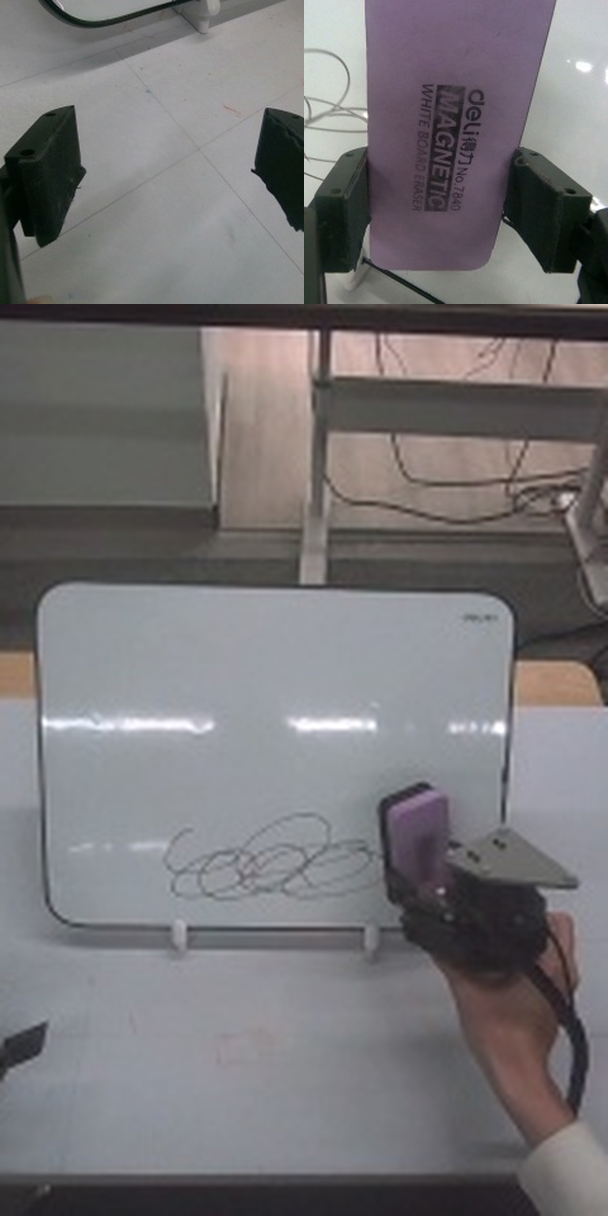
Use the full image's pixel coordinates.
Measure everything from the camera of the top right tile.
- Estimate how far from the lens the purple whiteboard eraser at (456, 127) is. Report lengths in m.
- approx. 0.086 m
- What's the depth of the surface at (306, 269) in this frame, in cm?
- approx. 4.6 cm
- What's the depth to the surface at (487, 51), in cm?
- approx. 8.0 cm
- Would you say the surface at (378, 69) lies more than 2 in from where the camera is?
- yes
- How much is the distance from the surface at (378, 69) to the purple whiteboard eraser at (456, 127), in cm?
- approx. 2.9 cm
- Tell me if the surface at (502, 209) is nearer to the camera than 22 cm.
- yes
